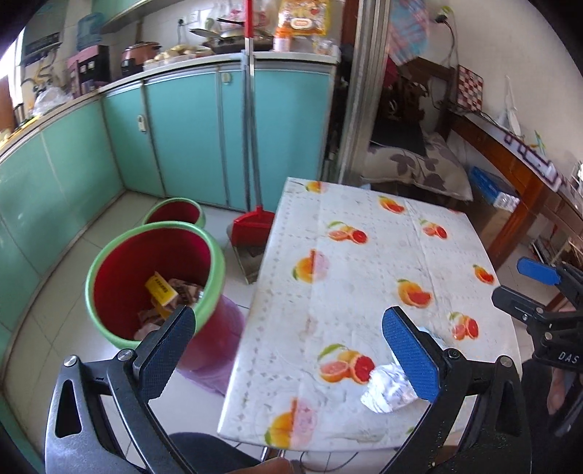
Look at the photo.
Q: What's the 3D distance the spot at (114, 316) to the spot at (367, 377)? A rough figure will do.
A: 42 cm
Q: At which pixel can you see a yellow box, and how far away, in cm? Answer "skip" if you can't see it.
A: (160, 290), 38 cm
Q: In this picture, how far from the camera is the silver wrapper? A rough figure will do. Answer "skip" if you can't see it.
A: 19 cm
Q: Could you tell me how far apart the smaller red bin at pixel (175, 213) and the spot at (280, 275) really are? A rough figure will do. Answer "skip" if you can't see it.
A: 67 cm
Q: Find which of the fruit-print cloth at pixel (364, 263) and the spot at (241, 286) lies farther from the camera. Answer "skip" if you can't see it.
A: The spot at (241, 286)
